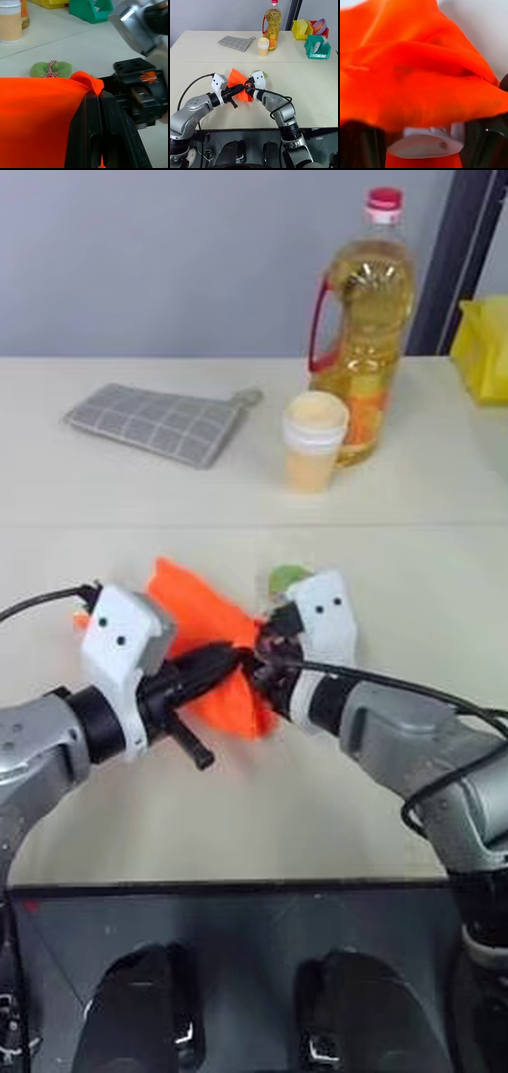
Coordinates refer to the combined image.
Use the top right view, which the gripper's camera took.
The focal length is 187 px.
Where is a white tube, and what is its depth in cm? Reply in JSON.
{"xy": [425, 142], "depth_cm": 7.2}
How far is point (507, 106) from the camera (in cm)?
6.4
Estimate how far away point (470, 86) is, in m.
0.06
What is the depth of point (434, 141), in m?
0.07
